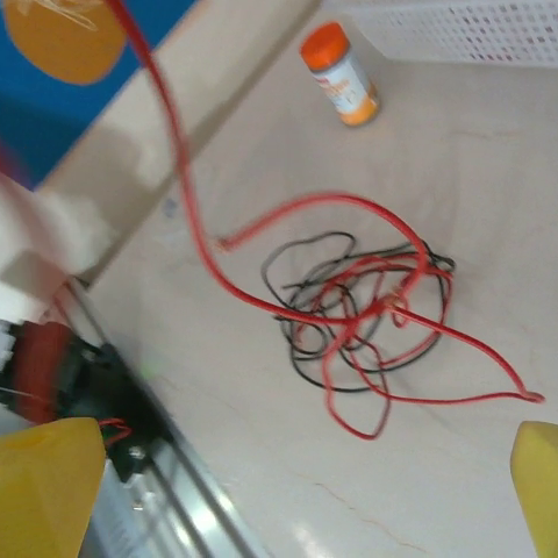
| the orange-capped supplement bottle longest dimension (centimetres) | 11.4 |
| the orange-capped supplement bottle real width (centimetres) | 4.7 |
| shallower of the orange-capped supplement bottle and the basket at <550, 34> | basket |
| the orange-capped supplement bottle at <328, 55> / the basket at <550, 34> distance (centimetres) | 20.7 |
